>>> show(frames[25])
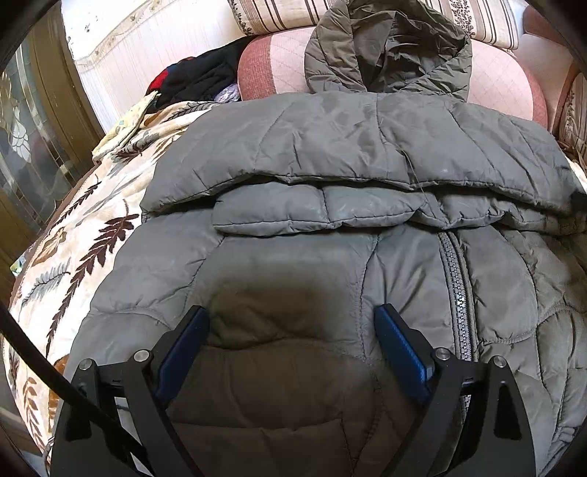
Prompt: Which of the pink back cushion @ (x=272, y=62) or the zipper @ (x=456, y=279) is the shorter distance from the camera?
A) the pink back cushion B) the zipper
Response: B

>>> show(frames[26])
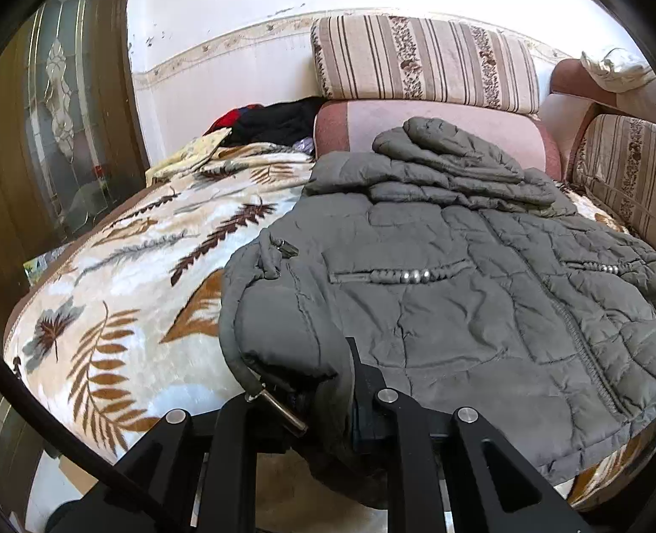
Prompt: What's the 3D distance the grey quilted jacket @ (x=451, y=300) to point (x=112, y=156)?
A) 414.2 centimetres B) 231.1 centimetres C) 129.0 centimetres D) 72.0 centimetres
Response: C

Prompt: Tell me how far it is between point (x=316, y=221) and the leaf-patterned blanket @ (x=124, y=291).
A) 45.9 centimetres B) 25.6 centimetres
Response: B

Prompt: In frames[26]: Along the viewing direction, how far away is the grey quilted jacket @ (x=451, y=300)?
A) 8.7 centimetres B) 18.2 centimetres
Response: B

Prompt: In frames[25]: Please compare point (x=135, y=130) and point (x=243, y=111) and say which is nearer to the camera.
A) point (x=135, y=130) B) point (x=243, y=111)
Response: B

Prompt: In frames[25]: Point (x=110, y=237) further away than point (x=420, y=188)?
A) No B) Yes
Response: B

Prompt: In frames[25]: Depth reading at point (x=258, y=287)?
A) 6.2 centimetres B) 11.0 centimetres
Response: B

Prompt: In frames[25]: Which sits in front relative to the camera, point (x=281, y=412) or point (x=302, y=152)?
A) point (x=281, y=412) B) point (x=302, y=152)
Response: A

